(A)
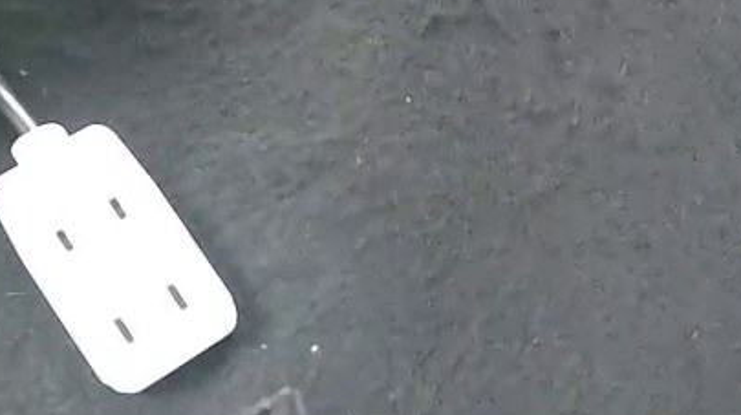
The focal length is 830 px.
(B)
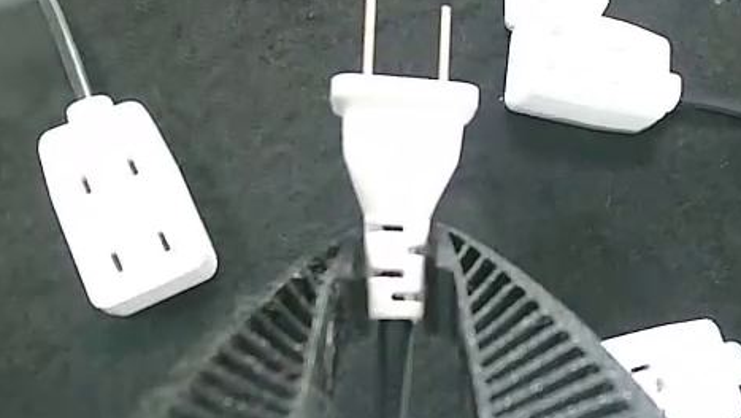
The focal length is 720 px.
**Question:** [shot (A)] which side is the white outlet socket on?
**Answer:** Left

